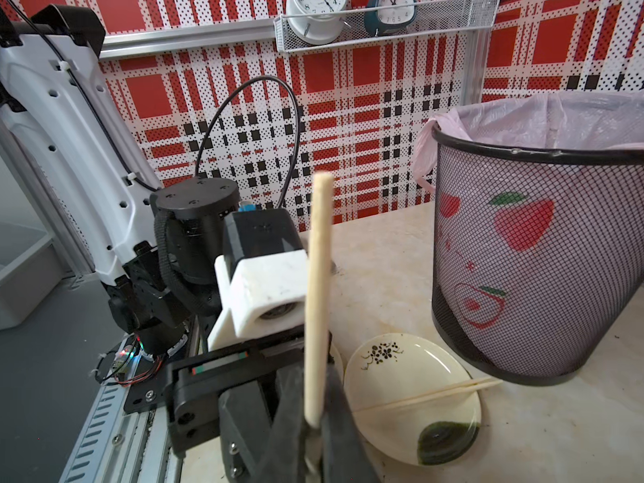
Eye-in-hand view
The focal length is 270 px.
As for the spot at x=450, y=141 and the cream plate seen at x=402, y=376, the farther away is the cream plate seen at x=402, y=376.
The distance from the camera to the spot at x=13, y=68 comes out to 20.3 cm.
Comparing how far the spot at x=269, y=418 and the spot at x=373, y=365 are from the camera, the farther is the spot at x=373, y=365.
